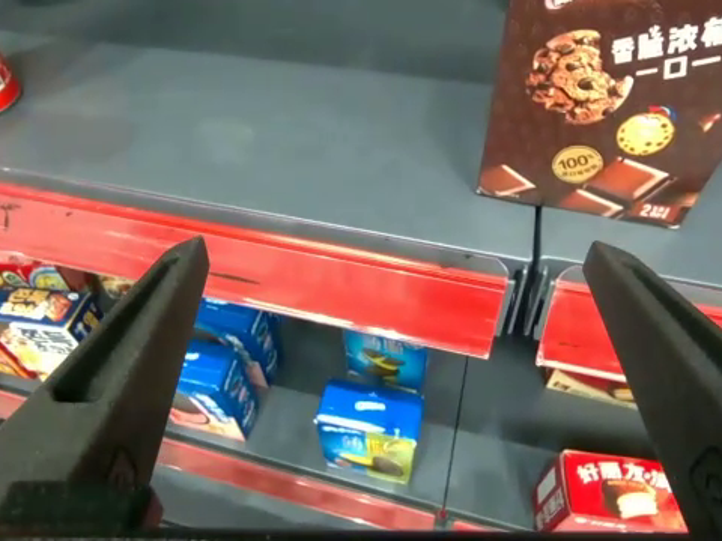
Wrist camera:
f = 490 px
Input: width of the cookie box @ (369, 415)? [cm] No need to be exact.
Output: 10 centimetres.
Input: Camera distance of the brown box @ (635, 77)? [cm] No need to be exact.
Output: 17 centimetres.
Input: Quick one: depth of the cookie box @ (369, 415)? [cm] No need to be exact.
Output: 48 centimetres.
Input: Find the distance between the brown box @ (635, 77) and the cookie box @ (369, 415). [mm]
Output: 382 millimetres.
